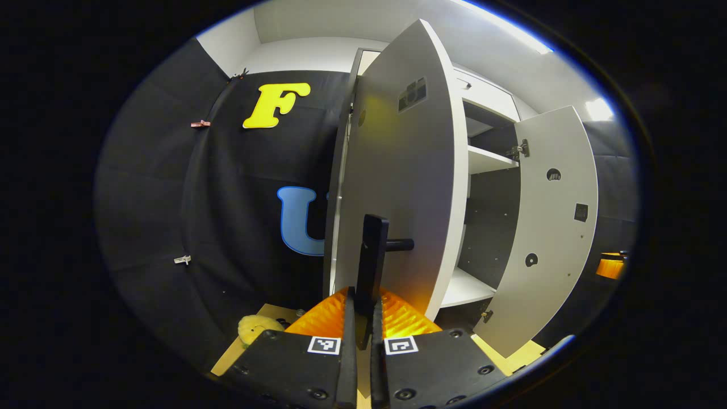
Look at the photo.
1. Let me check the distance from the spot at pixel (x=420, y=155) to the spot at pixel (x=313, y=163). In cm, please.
61.6 cm.
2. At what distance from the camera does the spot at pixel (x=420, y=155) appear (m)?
0.130 m.
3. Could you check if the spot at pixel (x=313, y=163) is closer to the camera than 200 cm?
Yes.
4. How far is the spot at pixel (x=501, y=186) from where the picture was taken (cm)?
47.1 cm.
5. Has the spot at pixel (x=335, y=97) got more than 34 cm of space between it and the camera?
Yes.
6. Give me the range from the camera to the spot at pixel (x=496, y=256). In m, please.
0.453 m.
